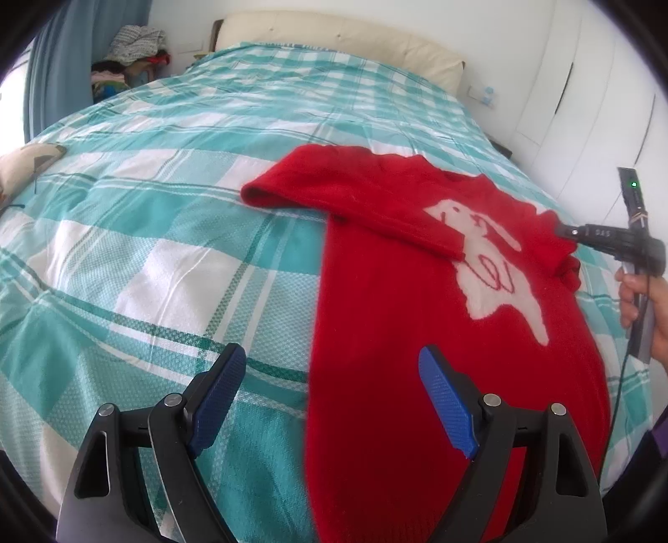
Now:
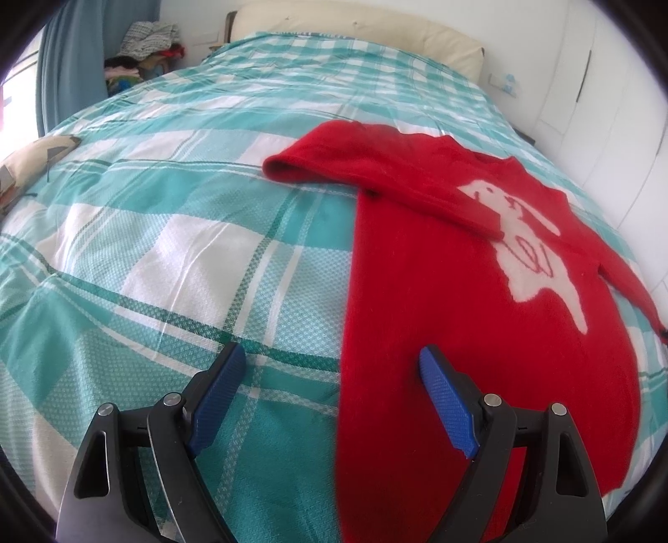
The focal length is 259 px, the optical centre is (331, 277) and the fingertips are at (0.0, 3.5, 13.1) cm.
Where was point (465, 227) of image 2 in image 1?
[428, 249]
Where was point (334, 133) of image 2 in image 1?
[308, 158]
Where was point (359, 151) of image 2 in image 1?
[330, 177]
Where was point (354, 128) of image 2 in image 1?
[327, 152]
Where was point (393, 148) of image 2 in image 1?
[363, 172]
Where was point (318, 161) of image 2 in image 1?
[291, 187]
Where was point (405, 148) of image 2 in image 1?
[376, 170]
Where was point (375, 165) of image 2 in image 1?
[344, 191]
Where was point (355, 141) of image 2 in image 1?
[327, 166]
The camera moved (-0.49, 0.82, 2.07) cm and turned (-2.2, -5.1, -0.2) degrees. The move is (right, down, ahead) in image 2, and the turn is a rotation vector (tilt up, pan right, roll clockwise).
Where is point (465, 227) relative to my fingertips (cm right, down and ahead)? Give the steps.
In image 1: (428, 249)
Lens distortion: too large to triangulate
Estimated depth: about 19.5 cm
Right of the camera: about 11.4 cm
Down from the camera: about -4.2 cm
From the fingertips = (right, down, depth) - fingertips = (11.4, -4.2, 19.5) - (0.0, 3.5, 13.1) = (11.4, -7.7, 6.4) cm
Between the fingers? no
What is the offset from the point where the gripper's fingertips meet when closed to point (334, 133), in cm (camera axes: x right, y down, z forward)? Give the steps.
In image 1: (308, 158)
Lens distortion: too large to triangulate
Estimated depth: about 24.2 cm
Right of the camera: about 0.4 cm
Down from the camera: about -15.1 cm
From the fingertips = (right, down, depth) - fingertips = (0.4, -15.1, 24.2) - (0.0, 3.5, 13.1) = (0.4, -18.6, 11.1) cm
Between the fingers? no
